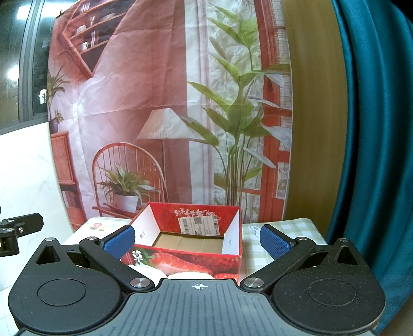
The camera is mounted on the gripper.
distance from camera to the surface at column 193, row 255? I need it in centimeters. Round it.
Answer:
43cm
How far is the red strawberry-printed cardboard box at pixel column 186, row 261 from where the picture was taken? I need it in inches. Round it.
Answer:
18in
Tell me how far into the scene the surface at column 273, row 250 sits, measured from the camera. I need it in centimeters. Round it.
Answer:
11cm
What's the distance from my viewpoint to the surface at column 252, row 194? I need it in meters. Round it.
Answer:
0.83m
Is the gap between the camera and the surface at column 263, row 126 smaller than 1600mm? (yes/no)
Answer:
yes
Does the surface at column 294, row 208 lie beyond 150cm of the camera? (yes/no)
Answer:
no
